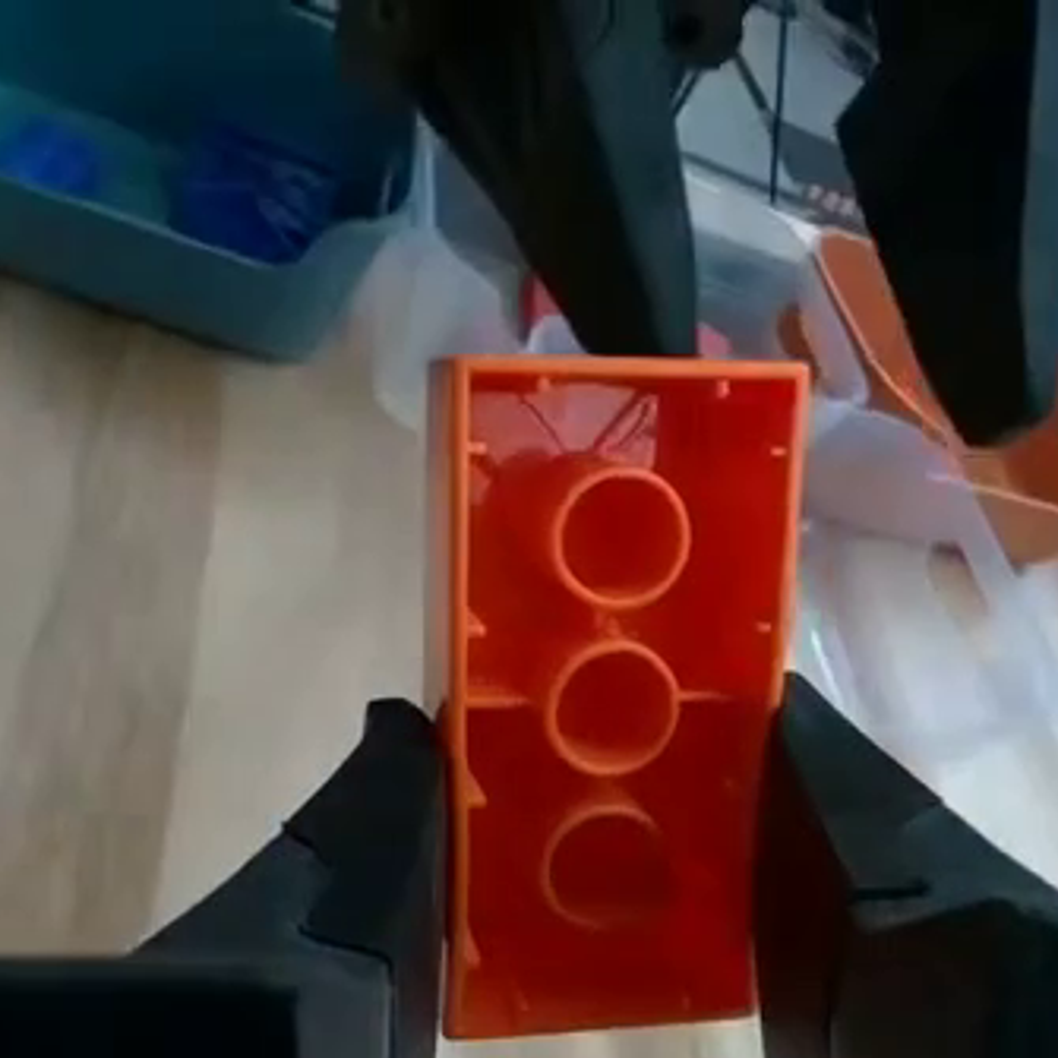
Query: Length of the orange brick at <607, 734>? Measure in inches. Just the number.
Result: 2.4
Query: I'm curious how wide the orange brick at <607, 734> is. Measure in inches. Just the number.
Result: 1.2
